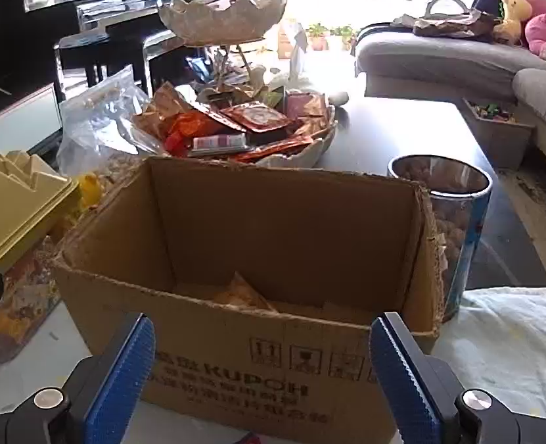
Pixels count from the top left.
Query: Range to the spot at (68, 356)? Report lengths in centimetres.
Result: 34.0 cm
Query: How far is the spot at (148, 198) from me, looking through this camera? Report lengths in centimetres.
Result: 34.5 cm
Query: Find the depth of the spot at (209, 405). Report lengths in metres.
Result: 0.270 m
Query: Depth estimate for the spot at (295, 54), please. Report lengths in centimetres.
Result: 73.9 cm
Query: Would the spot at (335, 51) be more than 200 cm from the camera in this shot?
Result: Yep
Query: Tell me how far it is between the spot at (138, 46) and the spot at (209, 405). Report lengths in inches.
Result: 77.0 in
